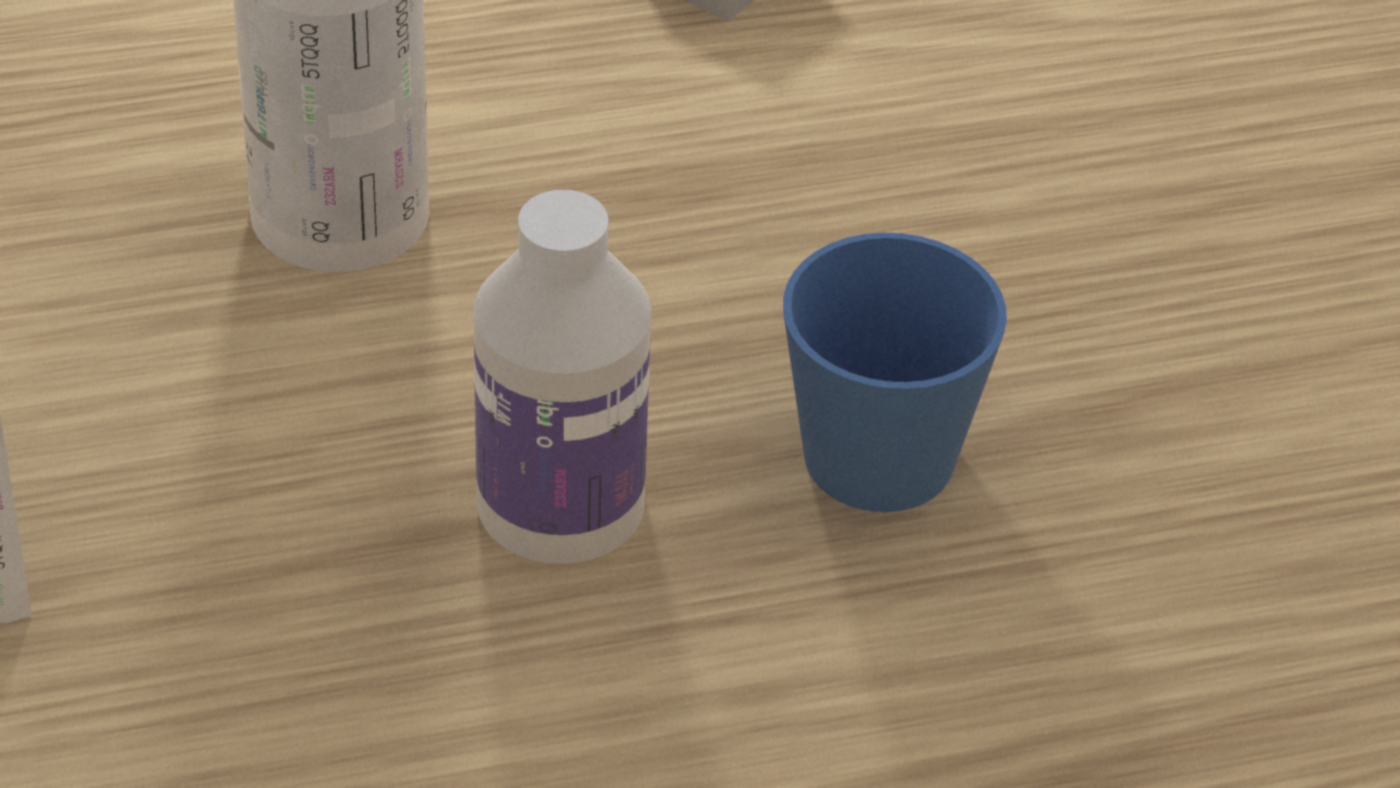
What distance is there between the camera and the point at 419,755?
1157 mm

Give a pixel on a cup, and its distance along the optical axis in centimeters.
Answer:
[889, 336], 126.0 centimeters

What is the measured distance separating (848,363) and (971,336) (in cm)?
5.2

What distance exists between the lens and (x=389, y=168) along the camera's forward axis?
129.5 cm

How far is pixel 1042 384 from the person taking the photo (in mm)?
1292

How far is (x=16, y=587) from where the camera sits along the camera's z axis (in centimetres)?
118.1

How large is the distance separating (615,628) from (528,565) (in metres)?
0.04

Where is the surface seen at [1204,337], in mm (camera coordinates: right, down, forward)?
(193, -22, 1313)

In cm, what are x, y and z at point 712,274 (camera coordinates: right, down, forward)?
(0.5, -4.6, 132.8)

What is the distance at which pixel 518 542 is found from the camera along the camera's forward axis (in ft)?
4.00

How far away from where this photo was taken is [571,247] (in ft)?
3.72

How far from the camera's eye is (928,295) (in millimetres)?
1245

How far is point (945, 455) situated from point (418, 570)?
0.19 m

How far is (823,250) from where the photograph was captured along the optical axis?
4.031 feet

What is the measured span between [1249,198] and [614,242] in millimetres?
256

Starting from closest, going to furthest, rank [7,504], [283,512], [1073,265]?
[7,504] → [283,512] → [1073,265]

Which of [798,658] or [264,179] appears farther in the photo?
[264,179]

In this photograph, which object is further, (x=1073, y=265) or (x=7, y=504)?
(x=1073, y=265)
